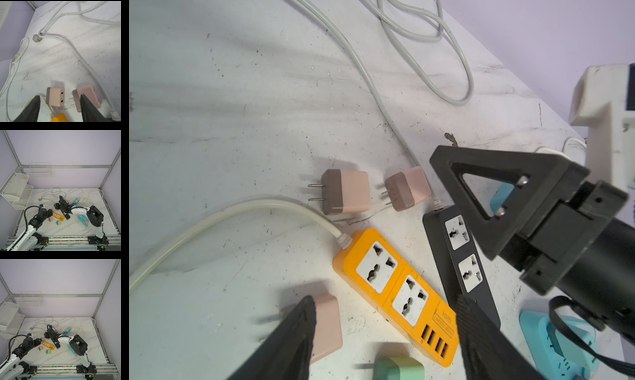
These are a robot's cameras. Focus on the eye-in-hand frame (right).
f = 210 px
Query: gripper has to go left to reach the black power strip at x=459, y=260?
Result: No
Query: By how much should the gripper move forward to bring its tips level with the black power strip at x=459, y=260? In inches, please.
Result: 5.3 inches
